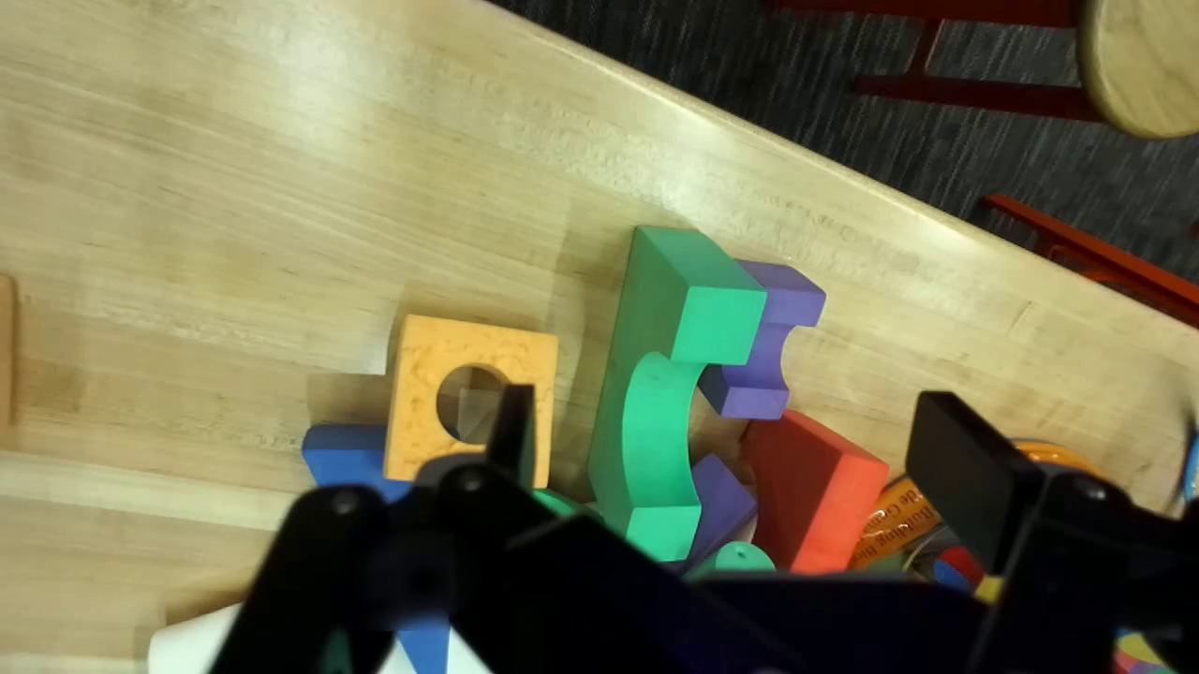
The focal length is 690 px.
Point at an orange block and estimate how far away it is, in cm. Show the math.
Position in the image: (821, 478)
Opposite edges: (755, 475), (865, 525)
Size in pixels = sqrt((865 - 755)^2 + (525 - 475)^2) = 121 px
True size ≈ 6.5 cm
Distance from the camera = focal length * true size / size in pixels = 690 * 6.5 / 121 = 37.1 cm
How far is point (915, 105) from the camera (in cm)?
139.5
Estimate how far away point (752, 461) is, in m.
0.41
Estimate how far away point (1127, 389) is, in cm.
49.6
